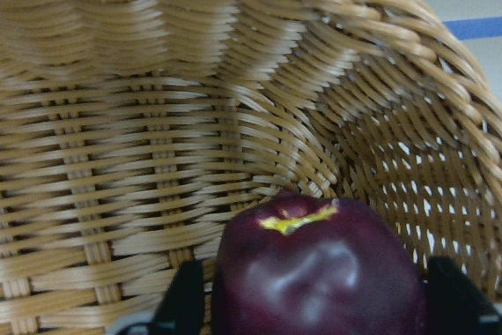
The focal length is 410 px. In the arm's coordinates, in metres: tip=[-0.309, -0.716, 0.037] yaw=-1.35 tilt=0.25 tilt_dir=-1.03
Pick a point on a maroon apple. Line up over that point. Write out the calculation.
Maroon apple: pixel (310, 266)
Spot straight below the gripper: (314, 272)
Offset right in the picture ≈ -0.012 m
Offset up in the picture ≈ 0.016 m
Picture right, in the arm's axes = (cos(yaw), sin(yaw)) = (cos(-1.35), sin(-1.35)) = (0.219, -0.976)
Picture up, in the arm's axes = (-sin(yaw), cos(yaw)) = (0.976, 0.219)
Move = offset right × picture right + offset up × picture up = -0.012 × (0.219, -0.976) + 0.016 × (0.976, 0.219) = (0.013, 0.015) m
Target = tip + move = (-0.309, -0.716) + (0.013, 0.015) = (-0.296, -0.701) m
Length of the move = √(0.013² + 0.015²) = 0.01985 m
Lined up before the move (within 0.02 m)? 0.01985 < 0.02, so yes
